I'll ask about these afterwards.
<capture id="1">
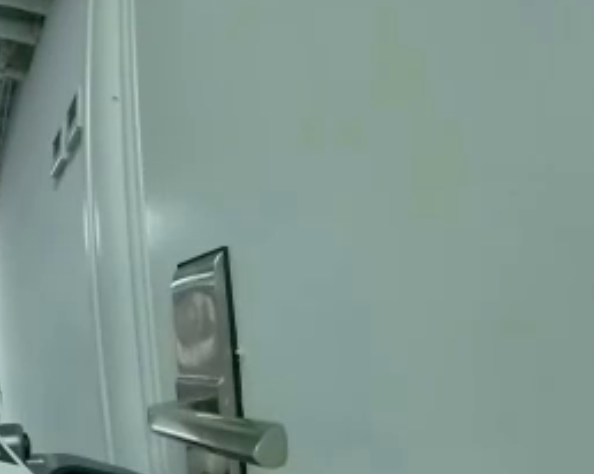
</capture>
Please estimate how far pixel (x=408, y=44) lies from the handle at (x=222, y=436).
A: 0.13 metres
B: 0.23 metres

B: 0.23 metres

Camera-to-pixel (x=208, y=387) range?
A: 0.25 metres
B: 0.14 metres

A: 0.25 metres

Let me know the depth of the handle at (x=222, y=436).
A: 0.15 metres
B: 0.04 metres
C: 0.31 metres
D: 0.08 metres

A: 0.15 metres

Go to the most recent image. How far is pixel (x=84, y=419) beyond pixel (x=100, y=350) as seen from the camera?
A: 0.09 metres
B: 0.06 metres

A: 0.09 metres

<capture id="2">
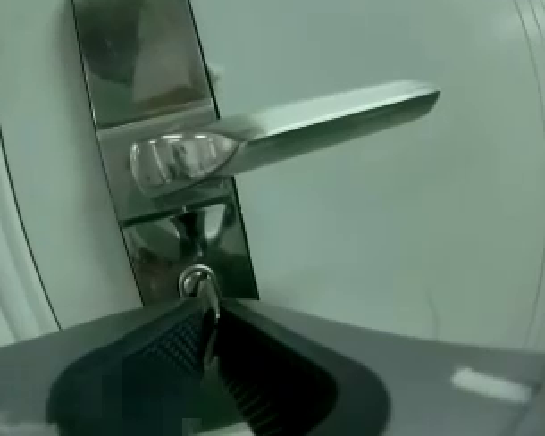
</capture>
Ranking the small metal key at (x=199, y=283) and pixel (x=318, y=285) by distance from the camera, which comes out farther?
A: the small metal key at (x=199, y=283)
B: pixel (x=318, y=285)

B: pixel (x=318, y=285)

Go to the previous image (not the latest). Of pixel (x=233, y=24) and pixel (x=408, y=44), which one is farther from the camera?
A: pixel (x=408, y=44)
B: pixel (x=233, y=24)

B: pixel (x=233, y=24)

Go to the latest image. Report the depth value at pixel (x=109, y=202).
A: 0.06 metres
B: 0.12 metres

B: 0.12 metres

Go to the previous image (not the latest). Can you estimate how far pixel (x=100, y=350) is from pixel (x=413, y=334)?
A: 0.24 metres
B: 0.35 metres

B: 0.35 metres

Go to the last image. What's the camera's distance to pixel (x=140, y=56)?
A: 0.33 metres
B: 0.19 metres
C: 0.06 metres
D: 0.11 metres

D: 0.11 metres

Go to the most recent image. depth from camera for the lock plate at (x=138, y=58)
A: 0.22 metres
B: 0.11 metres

B: 0.11 metres

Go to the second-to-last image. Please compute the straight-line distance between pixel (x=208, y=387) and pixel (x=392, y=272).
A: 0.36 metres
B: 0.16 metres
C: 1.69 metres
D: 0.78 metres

B: 0.16 metres

